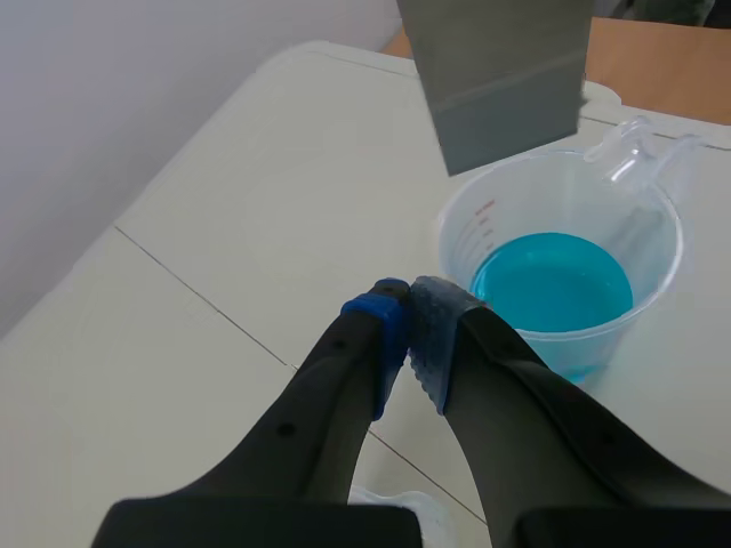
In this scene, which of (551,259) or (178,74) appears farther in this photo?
(178,74)

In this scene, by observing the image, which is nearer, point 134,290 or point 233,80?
point 134,290

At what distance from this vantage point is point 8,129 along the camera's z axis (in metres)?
0.444

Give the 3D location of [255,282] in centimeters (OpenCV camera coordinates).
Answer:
(-8.5, 0.0, 33.3)

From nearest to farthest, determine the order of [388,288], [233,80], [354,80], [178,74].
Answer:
[388,288] < [354,80] < [178,74] < [233,80]

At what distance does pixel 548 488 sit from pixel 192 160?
1.455 ft

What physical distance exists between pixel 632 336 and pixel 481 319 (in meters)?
0.182

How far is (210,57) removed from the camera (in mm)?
568

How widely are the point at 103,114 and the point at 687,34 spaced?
2.405 ft

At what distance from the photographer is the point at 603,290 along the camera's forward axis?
0.747 feet

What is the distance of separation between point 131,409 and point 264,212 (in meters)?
0.175

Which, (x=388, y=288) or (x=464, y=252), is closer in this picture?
(x=388, y=288)

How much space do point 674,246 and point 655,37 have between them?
0.585m

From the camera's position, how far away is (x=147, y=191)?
43.2 cm

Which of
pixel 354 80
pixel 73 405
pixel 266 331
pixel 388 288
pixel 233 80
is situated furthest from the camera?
pixel 233 80

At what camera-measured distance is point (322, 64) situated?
1.441 ft

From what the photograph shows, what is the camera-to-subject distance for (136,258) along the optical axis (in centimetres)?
38.9

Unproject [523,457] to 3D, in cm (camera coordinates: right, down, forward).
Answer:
(2.4, 2.7, 7.0)

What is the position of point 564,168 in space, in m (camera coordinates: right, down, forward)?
(0.092, -0.054, 0.211)

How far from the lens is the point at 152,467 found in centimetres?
28.8

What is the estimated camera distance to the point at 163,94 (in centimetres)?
54.3

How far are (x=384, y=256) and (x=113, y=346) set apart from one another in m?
0.225

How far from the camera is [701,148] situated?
10.58 inches
